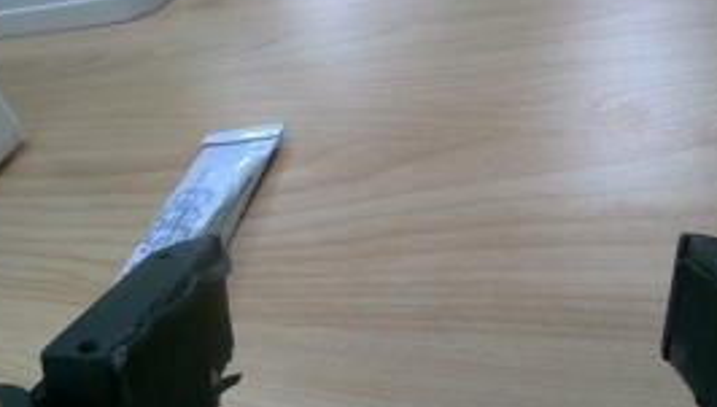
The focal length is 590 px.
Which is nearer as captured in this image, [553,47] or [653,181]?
[653,181]

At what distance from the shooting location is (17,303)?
0.201 meters

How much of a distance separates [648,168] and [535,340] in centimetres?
7.2

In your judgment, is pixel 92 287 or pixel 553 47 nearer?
pixel 92 287

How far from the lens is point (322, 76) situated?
0.894 feet

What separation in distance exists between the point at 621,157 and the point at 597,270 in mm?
49

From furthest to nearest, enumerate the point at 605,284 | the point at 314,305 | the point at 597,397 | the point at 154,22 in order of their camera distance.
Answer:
the point at 154,22 > the point at 314,305 > the point at 605,284 > the point at 597,397

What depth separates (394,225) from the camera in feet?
0.598

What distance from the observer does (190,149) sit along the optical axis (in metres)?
0.252

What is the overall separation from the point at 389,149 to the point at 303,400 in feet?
0.336

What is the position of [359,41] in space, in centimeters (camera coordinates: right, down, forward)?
(0.1, -7.9, 29.3)

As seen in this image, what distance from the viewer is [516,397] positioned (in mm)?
127

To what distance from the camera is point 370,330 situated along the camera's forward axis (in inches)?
6.02

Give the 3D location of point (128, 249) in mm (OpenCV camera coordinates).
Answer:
(-79, 16, 208)

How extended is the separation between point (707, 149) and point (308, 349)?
0.435 ft

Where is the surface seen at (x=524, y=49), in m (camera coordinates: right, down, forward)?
(0.070, -0.065, 0.247)

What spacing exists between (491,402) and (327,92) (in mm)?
166

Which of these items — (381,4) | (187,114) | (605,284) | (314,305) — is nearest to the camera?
(605,284)

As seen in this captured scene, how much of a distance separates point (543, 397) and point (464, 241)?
0.055m

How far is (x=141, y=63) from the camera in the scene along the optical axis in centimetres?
33.9

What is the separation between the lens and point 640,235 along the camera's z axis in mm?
153

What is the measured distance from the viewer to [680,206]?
15.7cm

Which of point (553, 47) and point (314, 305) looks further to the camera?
point (553, 47)
